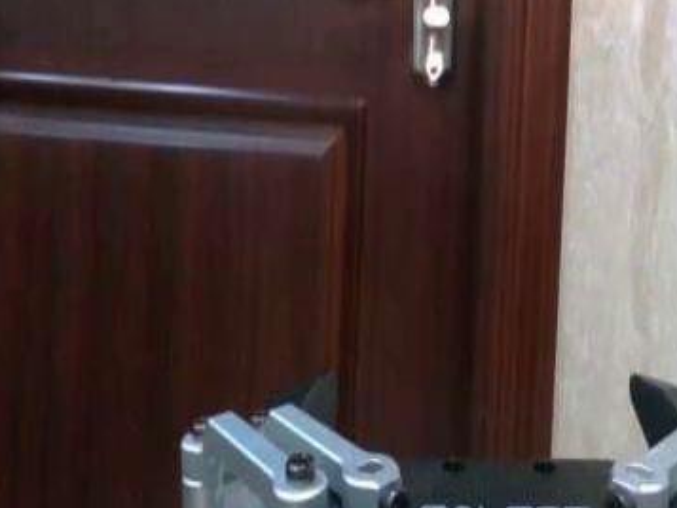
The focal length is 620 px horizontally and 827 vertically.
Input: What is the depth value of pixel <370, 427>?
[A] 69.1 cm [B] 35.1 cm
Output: A
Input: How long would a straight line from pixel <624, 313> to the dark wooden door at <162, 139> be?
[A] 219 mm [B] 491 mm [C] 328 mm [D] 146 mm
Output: B
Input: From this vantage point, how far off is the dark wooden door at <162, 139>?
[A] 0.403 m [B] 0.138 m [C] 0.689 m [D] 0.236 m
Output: C
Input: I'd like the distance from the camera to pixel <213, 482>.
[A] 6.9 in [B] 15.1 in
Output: A
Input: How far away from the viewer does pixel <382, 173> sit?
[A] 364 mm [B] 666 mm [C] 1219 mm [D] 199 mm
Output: B
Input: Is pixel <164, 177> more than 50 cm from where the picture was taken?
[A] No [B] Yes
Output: B
